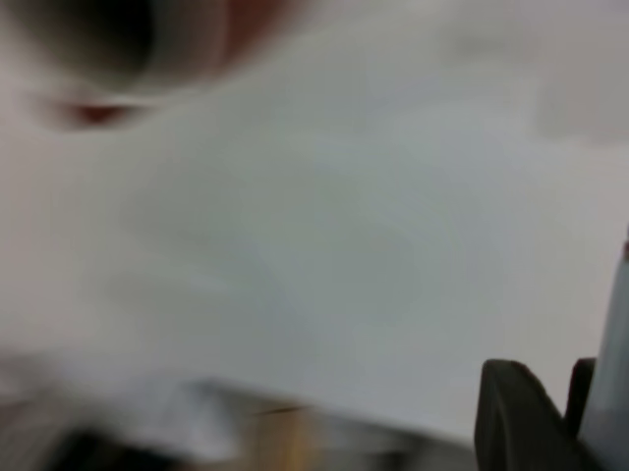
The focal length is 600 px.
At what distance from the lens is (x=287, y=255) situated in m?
0.314

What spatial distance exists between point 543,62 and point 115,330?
12.71 inches

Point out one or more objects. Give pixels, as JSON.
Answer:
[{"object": "spoon", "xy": [611, 362]}]

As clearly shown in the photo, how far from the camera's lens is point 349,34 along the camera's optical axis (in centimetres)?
23.2

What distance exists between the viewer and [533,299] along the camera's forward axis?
27.2cm

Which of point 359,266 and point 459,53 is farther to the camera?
point 359,266

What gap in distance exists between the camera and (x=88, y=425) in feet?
1.688

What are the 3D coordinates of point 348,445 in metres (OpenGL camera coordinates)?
(0.025, -0.133, -0.389)

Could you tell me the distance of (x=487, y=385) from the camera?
0.119m

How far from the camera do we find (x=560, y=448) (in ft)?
0.294

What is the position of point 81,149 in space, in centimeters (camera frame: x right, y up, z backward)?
(-12.3, 4.9, -32.4)

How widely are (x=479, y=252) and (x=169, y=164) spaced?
6.26 inches

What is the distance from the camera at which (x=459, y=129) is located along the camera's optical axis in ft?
0.782

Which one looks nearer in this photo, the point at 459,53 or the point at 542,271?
the point at 459,53

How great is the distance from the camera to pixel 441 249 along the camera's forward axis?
10.81 inches

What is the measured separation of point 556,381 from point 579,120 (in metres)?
0.136

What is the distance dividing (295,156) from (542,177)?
4.17 inches
